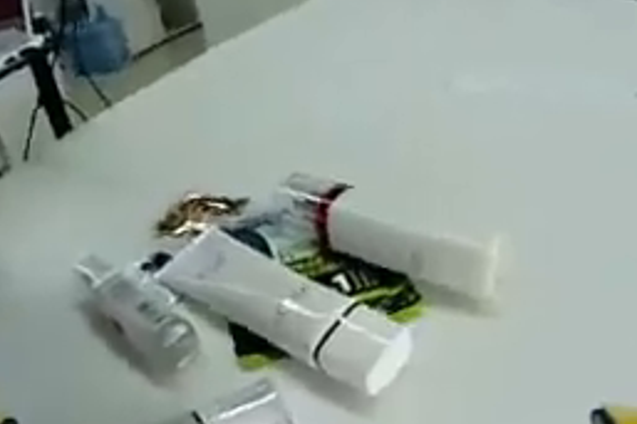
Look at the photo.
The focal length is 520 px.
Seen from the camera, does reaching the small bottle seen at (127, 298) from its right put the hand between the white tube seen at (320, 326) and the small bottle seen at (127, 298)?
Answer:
yes
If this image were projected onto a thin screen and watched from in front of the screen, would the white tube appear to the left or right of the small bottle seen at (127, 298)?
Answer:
right
